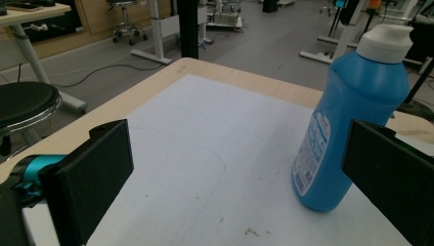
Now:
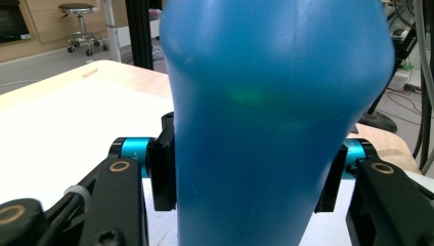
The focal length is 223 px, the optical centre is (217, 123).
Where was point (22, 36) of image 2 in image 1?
[76, 29]
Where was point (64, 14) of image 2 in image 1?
[111, 7]
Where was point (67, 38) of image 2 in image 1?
[112, 29]
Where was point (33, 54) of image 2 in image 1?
[84, 45]
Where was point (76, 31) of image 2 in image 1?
[120, 22]
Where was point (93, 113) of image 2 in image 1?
[206, 100]
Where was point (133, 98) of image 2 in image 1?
[227, 90]
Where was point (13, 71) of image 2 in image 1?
[72, 60]
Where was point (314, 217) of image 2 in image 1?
hidden
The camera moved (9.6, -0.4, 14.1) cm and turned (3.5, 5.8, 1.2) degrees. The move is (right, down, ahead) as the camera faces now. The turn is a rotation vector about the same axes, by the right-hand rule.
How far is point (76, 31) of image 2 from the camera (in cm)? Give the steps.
Same point in image 1: (120, 22)
Lens distortion: small
With the camera's turn undone = (120, 22) rotated by (-3.5, -5.8, -1.2) degrees = (93, 36)
Shift in x = 93 - 76 = 17 px
Pixels from centre = 93 - 217 = -124 px
Depth = (focal length * move right - pixels from centre * move ahead) / shift = (223 * 9.6 - (-124) * 14.1) / 17 = (2140.8 - (-1748.4)) / 17 = 3889.2 / 17 = 228.8 cm
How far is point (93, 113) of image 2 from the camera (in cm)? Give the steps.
Same point in image 1: (206, 100)
Lens distortion: small
With the camera's turn undone = (206, 100) rotated by (-3.5, -5.8, -1.2) degrees = (183, 114)
Shift in x = 183 - 93 = 90 px
Pixels from centre = 183 - 217 = -34 px
Depth = (focal length * move right - pixels from centre * move ahead) / shift = (223 * 9.6 - (-34) * 14.1) / 90 = (2140.8 - (-479.4)) / 90 = 2620.2 / 90 = 29.1 cm
